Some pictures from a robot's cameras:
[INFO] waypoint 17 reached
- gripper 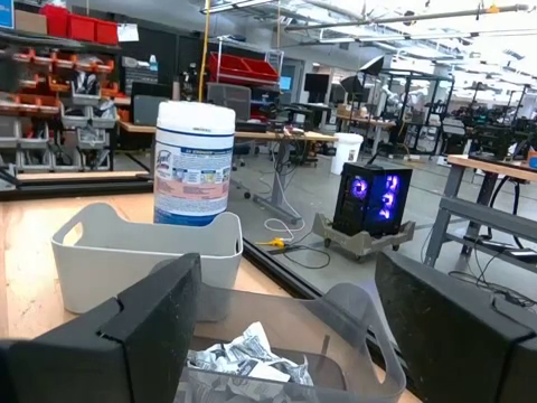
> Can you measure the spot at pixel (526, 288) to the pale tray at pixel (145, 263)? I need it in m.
3.00
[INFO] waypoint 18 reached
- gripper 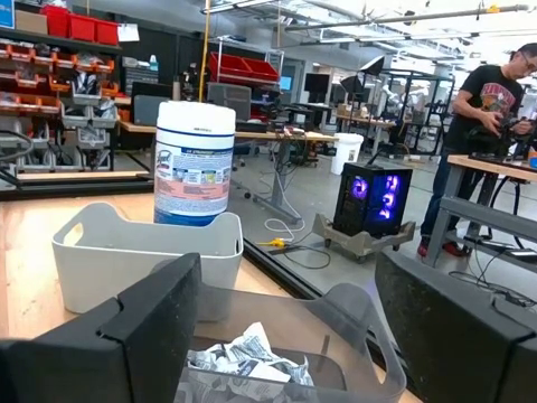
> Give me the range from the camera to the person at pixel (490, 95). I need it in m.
2.63
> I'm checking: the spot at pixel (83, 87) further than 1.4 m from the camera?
Yes
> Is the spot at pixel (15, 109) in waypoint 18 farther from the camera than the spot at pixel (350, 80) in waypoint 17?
No
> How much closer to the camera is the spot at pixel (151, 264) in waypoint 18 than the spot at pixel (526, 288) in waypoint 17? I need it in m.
2.23
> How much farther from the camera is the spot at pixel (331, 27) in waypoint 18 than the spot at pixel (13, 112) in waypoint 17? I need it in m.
3.32
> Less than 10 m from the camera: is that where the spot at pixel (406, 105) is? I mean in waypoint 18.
Yes
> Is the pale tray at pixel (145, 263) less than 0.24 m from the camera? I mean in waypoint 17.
No
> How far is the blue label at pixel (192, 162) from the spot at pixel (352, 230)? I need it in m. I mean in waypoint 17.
2.49
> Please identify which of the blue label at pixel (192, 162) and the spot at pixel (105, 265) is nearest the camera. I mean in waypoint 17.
spot at pixel (105, 265)
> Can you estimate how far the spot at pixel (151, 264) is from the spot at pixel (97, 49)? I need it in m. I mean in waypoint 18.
2.26
